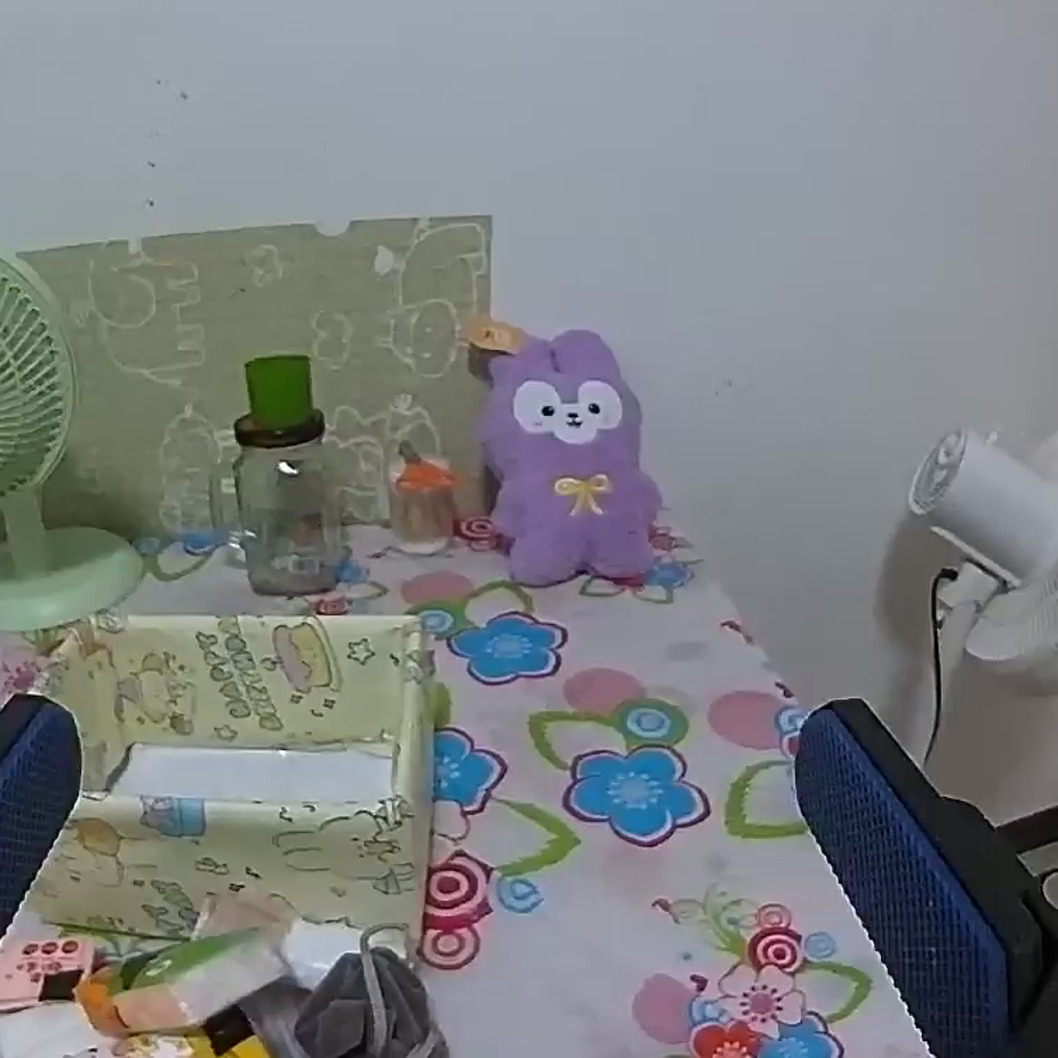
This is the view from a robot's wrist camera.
[request] Would the purple plush rabbit make it through a 300 millimetres-wide passage?
[reply] yes
[request] Which has more distance from the camera: the pale yellow cartoon-print fabric box or the green patterned board seen at (165, 316)?
[reply] the green patterned board
[request] Say how far the green patterned board seen at (165, 316) is from the purple plush rabbit seen at (579, 506). No need to be exact. Don't use digits.
[reply] four hundred six millimetres
